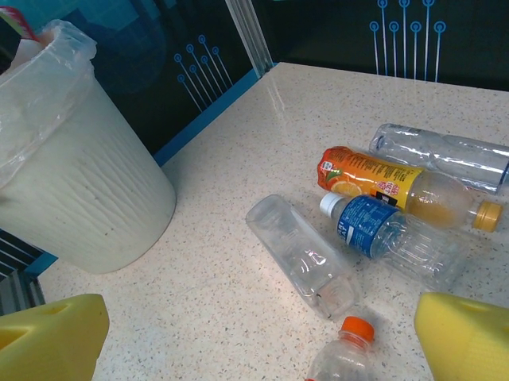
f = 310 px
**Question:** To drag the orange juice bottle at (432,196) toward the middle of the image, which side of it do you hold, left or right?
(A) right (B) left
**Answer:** B

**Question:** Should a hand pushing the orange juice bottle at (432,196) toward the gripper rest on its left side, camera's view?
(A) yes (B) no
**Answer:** B

